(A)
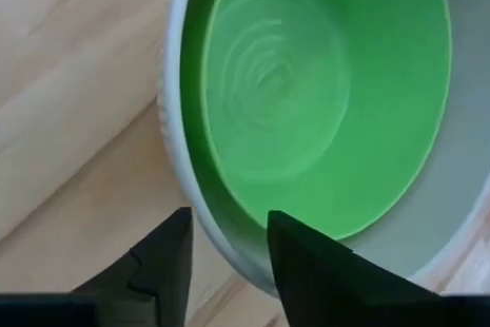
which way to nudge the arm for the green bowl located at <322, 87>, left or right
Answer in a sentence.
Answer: From the hand's current position, the green bowl located at <322, 87> is to the right.
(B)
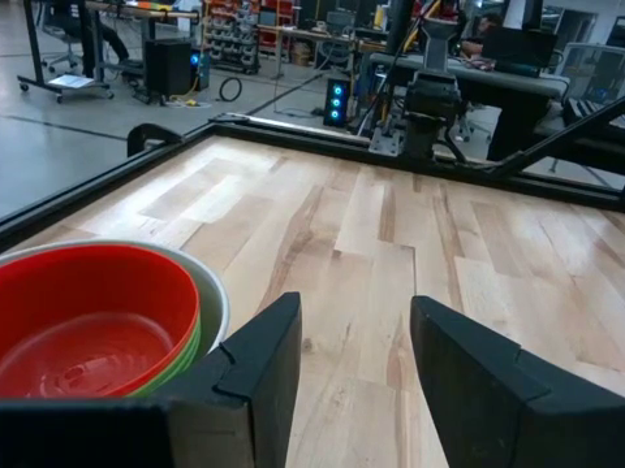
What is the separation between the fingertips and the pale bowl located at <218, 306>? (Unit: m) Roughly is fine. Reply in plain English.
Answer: Straight-line range from the fingertips to the pale bowl located at <218, 306>: 0.14 m.
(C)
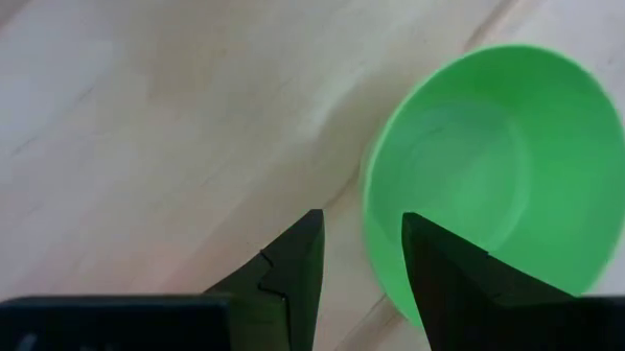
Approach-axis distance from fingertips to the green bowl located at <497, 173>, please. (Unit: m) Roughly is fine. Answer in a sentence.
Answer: Only counting the approach direction, the green bowl located at <497, 173> is forward of the fingertip plane by 0.07 m.
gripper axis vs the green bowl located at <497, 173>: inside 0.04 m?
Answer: No
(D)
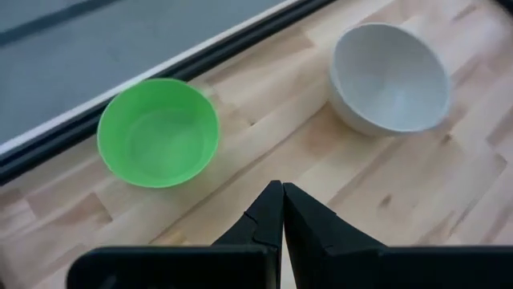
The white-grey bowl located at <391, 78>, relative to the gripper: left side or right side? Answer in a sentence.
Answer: Compared with the jaws, the white-grey bowl located at <391, 78> is off to the right.
